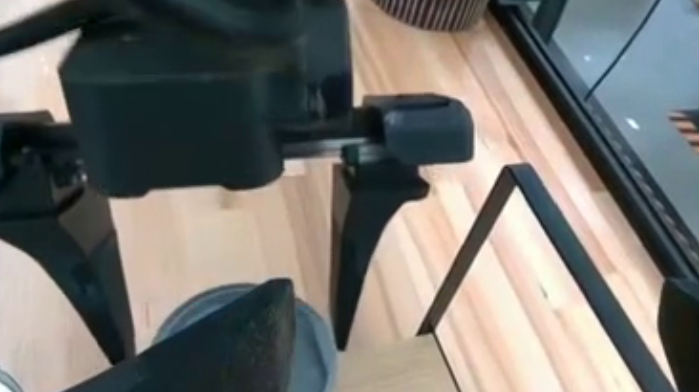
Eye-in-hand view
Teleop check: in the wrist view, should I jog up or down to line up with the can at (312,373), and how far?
Down 0.093m
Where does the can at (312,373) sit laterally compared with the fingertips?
Left 0.056m
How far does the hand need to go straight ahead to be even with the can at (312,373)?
Roughly 0.106m
